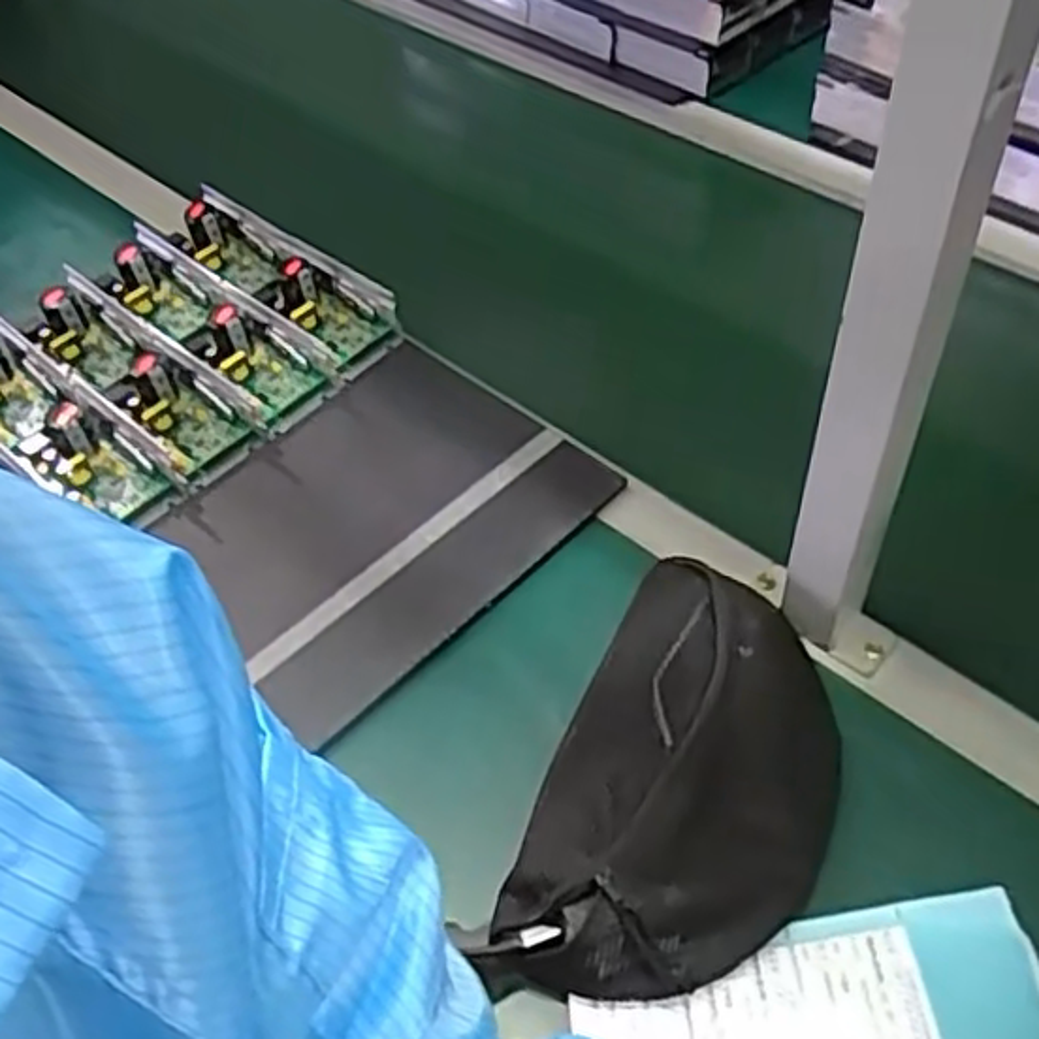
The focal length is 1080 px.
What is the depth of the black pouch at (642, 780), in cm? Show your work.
Endpoints: (733, 578), (495, 1001)
Physical size ≈ 27.2 cm
Apparent size = √((733 - 495)² + (1001 - 578)²) = 485 px
Distance = focal length · physical size / apparent size = 1080 · 27.2 / 485 = 60.6 cm
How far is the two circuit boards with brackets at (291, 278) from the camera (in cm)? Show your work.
Endpoints: (196, 196), (389, 343)
Physical size ≈ 20.9 cm
Apparent size = √((389 - 196)² + (343 - 196)²) = 243 px
Distance = focal length · physical size / apparent size = 1080 · 20.9 / 243 = 92.9 cm
